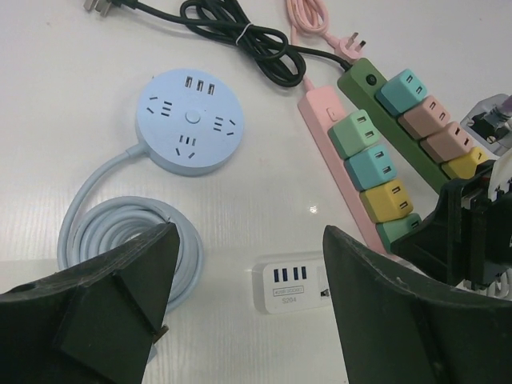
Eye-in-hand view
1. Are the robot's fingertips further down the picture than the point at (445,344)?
No.
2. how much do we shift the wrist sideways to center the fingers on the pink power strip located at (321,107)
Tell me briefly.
Roughly 75 mm to the right.
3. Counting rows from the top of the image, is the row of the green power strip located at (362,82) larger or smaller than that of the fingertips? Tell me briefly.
The row number is smaller for the green power strip located at (362,82).
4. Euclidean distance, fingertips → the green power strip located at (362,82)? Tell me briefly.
336 mm away.
